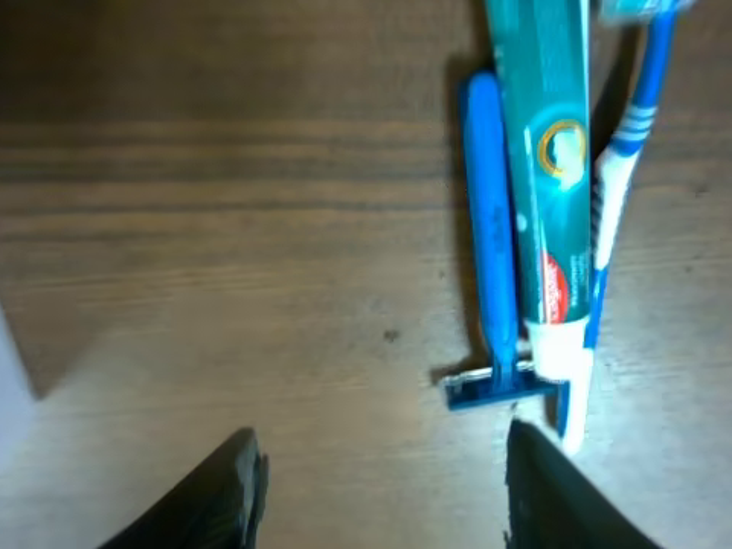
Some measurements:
Someone named the side of the toothbrush at pixel [615, 182] that the blue razor at pixel [485, 261] is on and got it right. Which side did they name, right or left?
(A) right
(B) left
Answer:
B
Suppose the picture is rotated 180 degrees. Which side of the gripper would the toothbrush at pixel [615, 182] then be on, right or left?
(A) left
(B) right
Answer:
A
If the photo is revealed on screen with a downward wipe, which of the blue razor at pixel [485, 261] or the teal toothpaste tube at pixel [551, 153] shows up first?
(A) the teal toothpaste tube
(B) the blue razor
Answer:
A
